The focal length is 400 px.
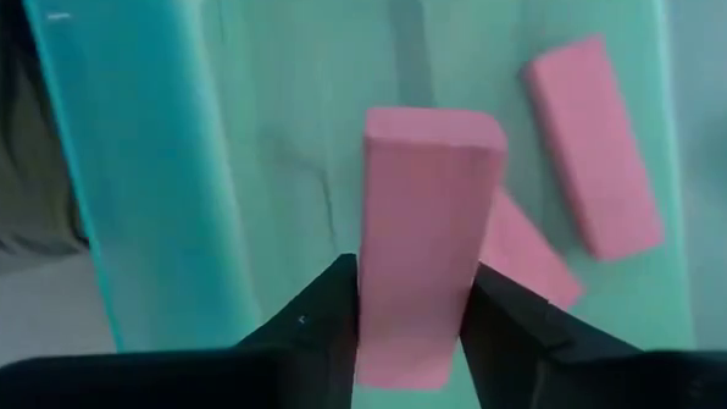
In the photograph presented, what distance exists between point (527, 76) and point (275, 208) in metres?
0.10

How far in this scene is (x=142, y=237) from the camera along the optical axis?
128 millimetres

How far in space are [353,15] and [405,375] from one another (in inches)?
4.84

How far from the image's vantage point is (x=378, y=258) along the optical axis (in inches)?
3.02

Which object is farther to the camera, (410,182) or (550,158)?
(550,158)

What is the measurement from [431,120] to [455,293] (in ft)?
0.12

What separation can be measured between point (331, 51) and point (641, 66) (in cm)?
11.3

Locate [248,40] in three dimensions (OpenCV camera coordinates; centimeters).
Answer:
(-4.3, -6.2, 15.1)

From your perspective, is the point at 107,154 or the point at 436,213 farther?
the point at 107,154

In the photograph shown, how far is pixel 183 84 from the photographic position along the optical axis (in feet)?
0.49

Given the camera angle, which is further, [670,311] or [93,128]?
[670,311]

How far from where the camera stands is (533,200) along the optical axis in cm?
14.7

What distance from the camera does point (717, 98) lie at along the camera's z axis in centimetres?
13.8

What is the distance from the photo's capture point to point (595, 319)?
15.1cm

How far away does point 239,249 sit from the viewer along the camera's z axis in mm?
160

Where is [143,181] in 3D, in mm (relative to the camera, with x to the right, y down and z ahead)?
(-70, -7, 128)

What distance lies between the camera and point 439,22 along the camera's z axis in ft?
0.47

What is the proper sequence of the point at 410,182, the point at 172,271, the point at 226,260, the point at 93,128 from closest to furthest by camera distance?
the point at 410,182 → the point at 93,128 → the point at 172,271 → the point at 226,260

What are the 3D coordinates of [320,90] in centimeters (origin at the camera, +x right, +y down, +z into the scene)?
(-1.6, -4.3, 15.0)

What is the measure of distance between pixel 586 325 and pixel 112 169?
12.7 cm

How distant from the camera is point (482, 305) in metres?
0.08

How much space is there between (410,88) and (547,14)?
0.06 meters

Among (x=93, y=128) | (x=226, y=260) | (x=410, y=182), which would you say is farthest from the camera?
(x=226, y=260)
